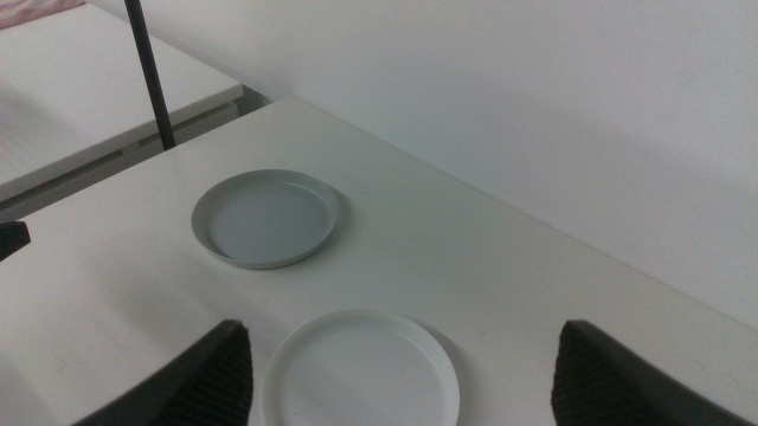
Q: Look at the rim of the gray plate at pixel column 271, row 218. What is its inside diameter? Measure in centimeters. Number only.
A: 16.9
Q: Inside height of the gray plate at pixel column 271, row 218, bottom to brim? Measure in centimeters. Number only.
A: 1.5
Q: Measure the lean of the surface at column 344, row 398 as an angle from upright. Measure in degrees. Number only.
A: 89
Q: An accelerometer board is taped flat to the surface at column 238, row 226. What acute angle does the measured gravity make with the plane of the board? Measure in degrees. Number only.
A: 89
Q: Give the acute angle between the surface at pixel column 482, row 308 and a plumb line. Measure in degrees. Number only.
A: 90
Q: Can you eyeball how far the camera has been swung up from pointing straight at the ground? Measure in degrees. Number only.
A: 49
